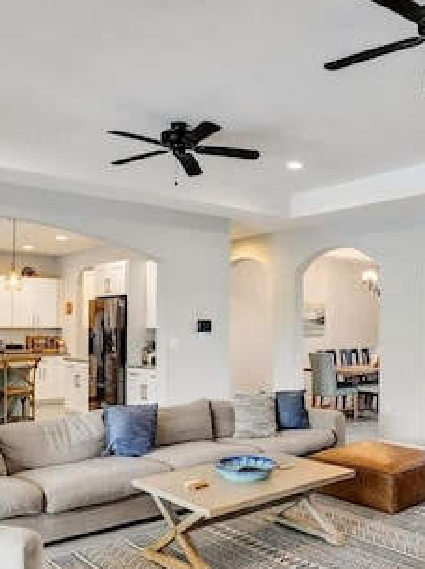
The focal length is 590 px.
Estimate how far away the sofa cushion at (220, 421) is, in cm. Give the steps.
Edges: (220, 399), (224, 438)
True span ≈ 34.3 cm
Span in the image = √((224 - 220)² + (438 - 399)²) = 39 px
Distance = focal length · true span / span in the image = 590 · 34.3 / 39 = 518.9 cm
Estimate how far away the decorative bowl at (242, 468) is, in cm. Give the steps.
Edges: (215, 467), (276, 467)
True span ≈ 37.0 cm
Span in the image = 276 - 215 = 61 px
Distance = focal length · true span / span in the image = 590 · 37.0 / 61 = 357.9 cm
